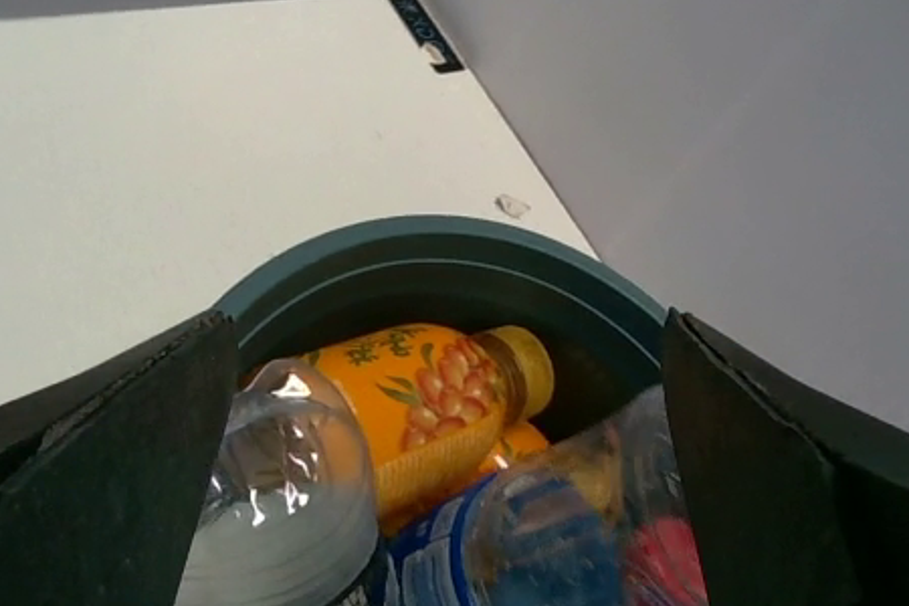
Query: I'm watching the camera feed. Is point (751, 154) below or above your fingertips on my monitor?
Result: above
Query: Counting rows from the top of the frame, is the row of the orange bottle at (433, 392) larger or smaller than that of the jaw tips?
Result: larger
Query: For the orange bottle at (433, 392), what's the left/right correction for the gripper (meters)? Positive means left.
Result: 0.011
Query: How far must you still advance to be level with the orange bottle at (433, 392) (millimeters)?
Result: 50
